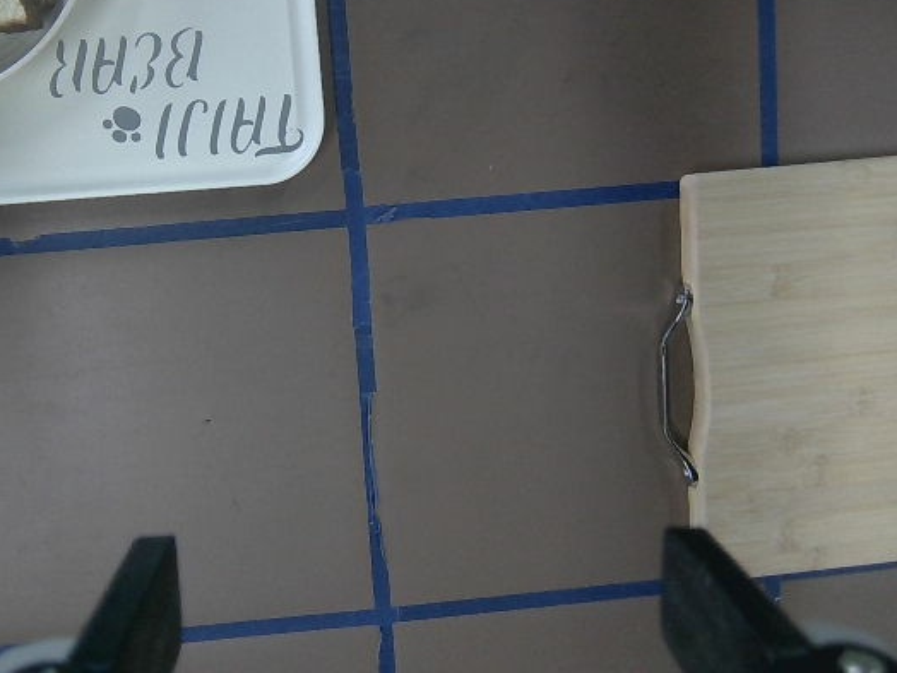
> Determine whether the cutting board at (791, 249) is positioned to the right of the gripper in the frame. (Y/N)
Y
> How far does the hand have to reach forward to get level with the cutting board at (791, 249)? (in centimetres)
29.0 cm
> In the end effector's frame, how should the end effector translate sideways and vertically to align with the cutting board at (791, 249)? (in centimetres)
right by 23.0 cm, up by 3.3 cm
